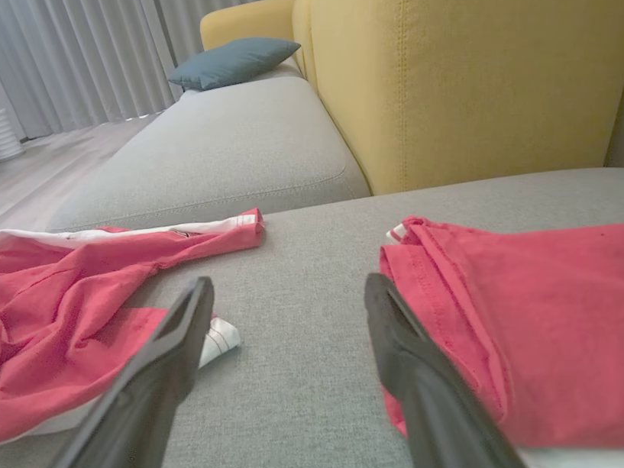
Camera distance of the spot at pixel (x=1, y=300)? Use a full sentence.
The estimated depth of the spot at pixel (x=1, y=300) from the camera is 269 mm.
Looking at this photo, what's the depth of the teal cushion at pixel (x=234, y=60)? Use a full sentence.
The depth of the teal cushion at pixel (x=234, y=60) is 1556 mm.
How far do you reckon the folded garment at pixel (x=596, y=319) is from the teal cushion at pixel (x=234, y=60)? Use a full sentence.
Measured point to point, the folded garment at pixel (x=596, y=319) and the teal cushion at pixel (x=234, y=60) are 1631 mm apart.
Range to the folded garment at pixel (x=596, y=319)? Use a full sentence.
The folded garment at pixel (x=596, y=319) is at a depth of 176 mm.
